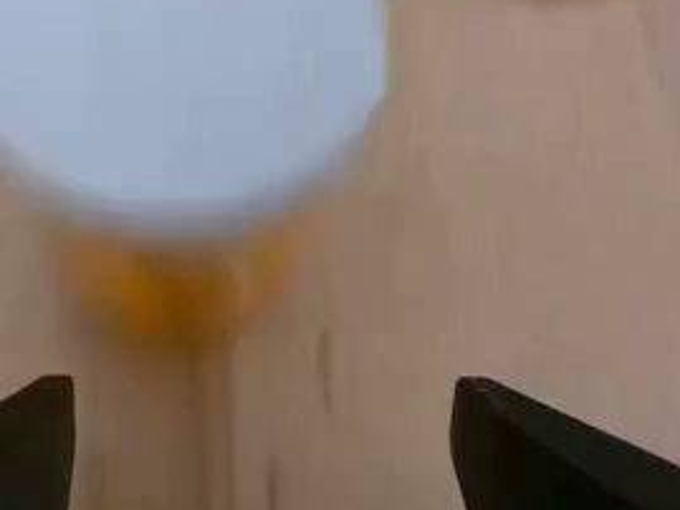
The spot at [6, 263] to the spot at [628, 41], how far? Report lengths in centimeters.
About 13.2 cm
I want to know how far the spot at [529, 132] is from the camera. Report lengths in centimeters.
About 16.8 cm
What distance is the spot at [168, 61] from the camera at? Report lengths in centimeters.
About 8.6 cm
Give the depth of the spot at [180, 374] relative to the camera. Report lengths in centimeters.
About 13.7 cm
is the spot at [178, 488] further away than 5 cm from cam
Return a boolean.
True
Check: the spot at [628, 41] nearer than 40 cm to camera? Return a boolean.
True
